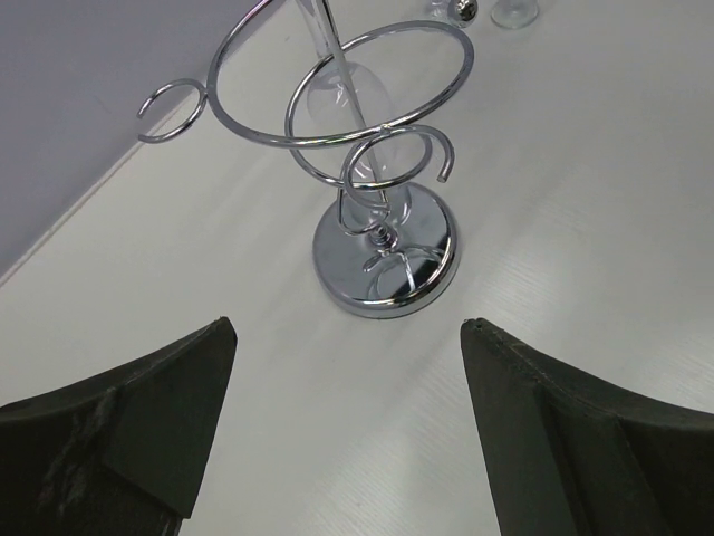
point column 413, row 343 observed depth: 15.7 inches
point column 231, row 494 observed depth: 15.1 inches
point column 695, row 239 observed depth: 14.8 inches
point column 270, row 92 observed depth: 22.7 inches
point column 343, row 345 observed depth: 16.3 inches
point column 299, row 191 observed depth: 19.6 inches
